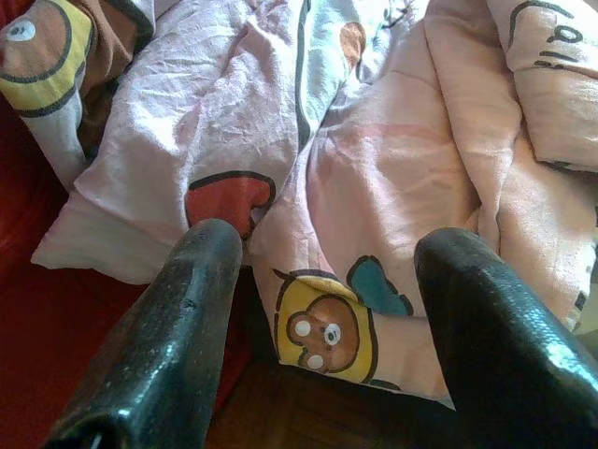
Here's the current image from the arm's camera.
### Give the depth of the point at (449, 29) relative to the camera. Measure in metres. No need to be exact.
0.27 m

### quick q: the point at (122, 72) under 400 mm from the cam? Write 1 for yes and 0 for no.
1

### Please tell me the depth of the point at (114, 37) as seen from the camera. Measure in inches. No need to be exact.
8 in

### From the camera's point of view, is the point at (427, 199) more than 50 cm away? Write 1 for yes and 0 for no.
0

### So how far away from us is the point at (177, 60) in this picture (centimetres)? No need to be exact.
22 cm

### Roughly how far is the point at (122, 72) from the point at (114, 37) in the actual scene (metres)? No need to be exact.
0.02 m

